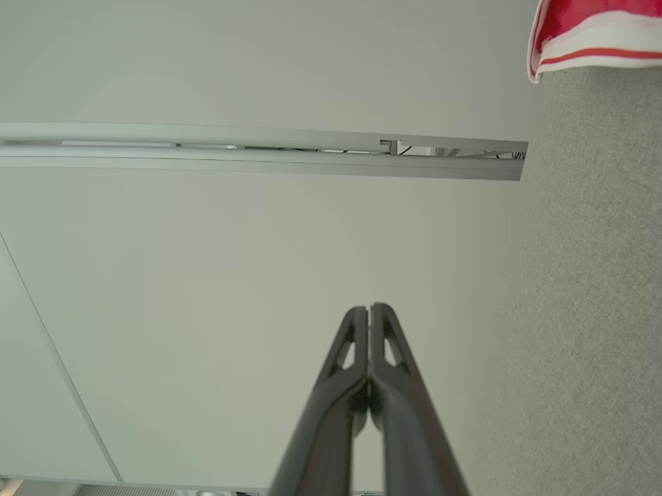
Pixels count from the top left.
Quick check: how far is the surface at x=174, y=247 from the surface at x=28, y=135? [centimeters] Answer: 30.3 centimeters.
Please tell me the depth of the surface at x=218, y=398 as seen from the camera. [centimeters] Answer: 98.4 centimeters.
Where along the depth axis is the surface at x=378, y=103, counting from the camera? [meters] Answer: 0.662 meters.
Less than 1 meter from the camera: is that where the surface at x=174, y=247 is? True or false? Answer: True.
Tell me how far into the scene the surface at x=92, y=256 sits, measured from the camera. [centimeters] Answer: 83.2 centimeters.
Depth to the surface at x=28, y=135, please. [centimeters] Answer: 73.5 centimeters.
